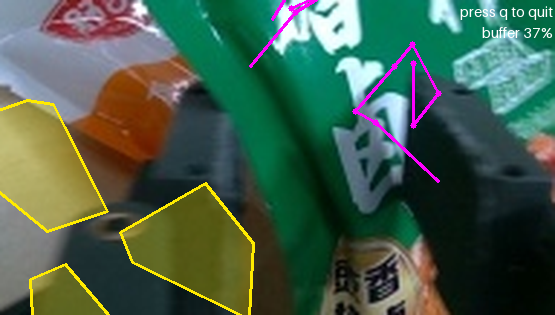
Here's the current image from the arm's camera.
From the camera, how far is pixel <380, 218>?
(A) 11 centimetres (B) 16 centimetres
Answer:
A
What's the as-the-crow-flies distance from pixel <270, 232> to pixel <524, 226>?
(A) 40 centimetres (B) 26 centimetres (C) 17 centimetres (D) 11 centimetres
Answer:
D
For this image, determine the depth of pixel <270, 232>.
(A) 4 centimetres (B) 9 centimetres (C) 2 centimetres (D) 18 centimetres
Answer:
D
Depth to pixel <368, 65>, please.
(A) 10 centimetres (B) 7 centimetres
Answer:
A
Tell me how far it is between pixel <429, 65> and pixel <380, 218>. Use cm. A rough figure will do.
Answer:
3 centimetres
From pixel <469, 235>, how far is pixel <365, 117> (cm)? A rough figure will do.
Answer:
3 centimetres
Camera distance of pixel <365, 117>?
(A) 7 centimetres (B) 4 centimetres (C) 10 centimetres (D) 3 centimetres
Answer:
C
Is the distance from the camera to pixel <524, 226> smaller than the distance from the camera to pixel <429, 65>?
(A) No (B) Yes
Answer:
B
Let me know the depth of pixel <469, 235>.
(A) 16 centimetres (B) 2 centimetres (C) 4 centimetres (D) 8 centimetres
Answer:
D
